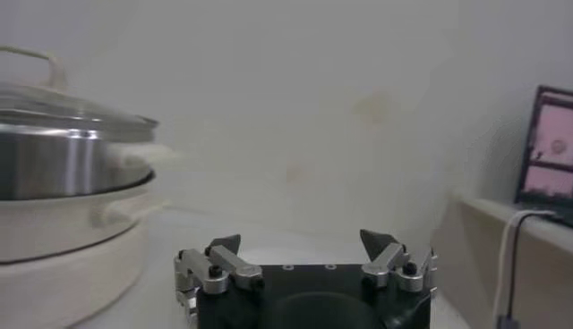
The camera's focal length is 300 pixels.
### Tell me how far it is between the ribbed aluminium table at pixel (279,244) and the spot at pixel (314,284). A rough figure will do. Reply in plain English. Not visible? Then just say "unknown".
unknown

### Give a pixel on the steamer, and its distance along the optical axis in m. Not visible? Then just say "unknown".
(62,160), 0.26 m

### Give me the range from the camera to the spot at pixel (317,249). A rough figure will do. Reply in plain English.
0.61 m from the camera.

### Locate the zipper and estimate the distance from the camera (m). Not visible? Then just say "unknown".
unknown

